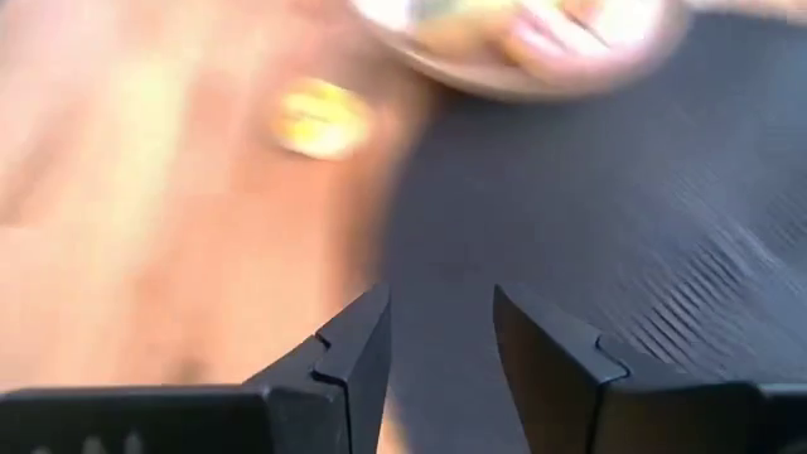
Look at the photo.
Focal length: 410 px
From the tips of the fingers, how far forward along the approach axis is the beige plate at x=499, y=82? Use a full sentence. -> For the fingertips to be even with the beige plate at x=499, y=82, the arm must advance 15.4 centimetres.
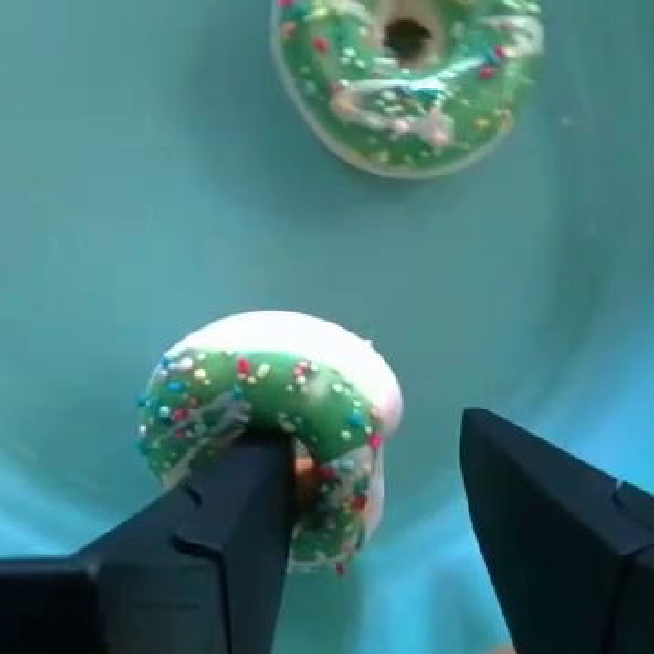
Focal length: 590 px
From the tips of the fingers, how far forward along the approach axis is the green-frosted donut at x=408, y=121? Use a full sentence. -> For the fingertips to be even with the green-frosted donut at x=408, y=121, the arm must advance 0.9 centimetres.
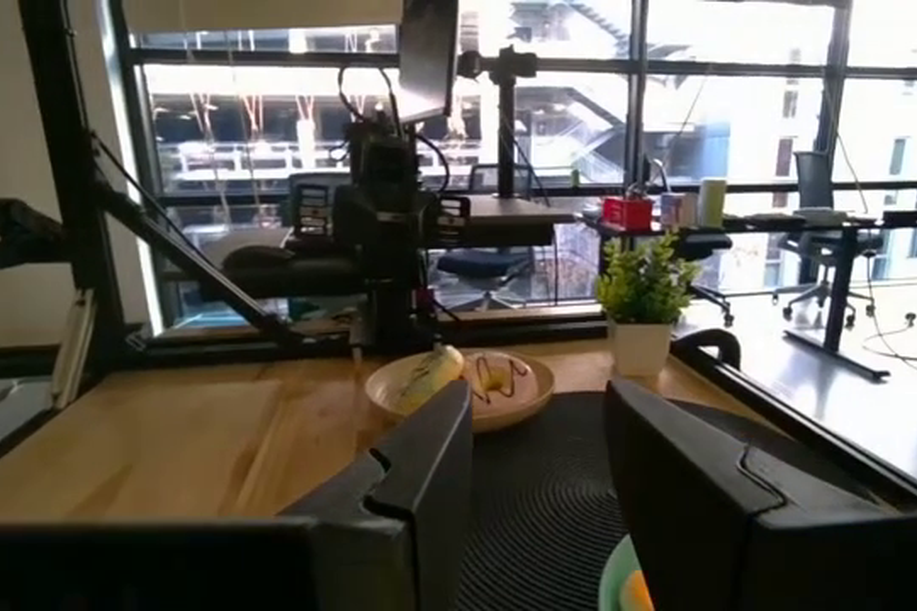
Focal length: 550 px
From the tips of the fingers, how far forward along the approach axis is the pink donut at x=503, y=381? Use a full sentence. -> For the fingertips to be even with the pink donut at x=503, y=381, the arm must advance 39.0 centimetres.
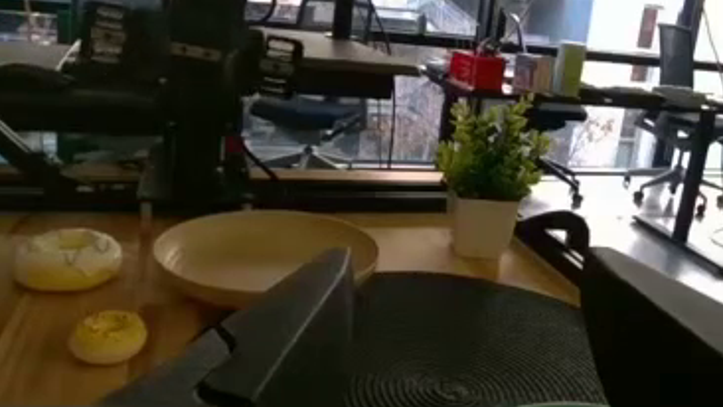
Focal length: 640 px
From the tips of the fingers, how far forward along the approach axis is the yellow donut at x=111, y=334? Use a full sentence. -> For the fingertips to be even with the yellow donut at x=111, y=334, the arm must advance 27.6 centimetres.
